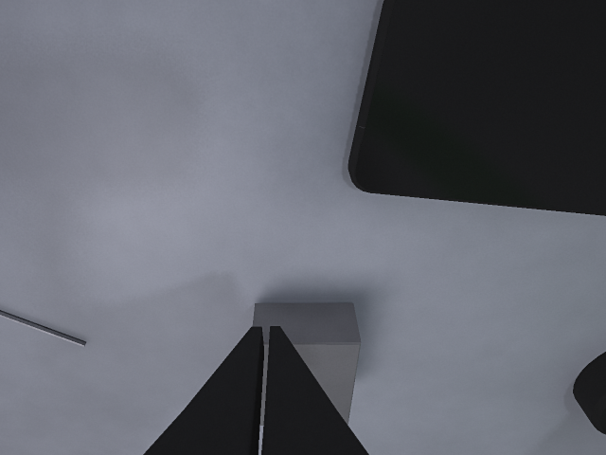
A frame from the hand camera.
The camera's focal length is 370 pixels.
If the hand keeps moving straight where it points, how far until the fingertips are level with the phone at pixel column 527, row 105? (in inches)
About 2.0 in
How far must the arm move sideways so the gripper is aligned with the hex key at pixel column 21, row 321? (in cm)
Left by 14.0 cm
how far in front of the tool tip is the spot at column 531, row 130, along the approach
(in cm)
About 5.1 cm
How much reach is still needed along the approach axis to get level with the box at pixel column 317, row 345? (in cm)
About 3.2 cm
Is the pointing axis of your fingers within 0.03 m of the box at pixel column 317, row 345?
No
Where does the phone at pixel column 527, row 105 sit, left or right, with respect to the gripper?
Right
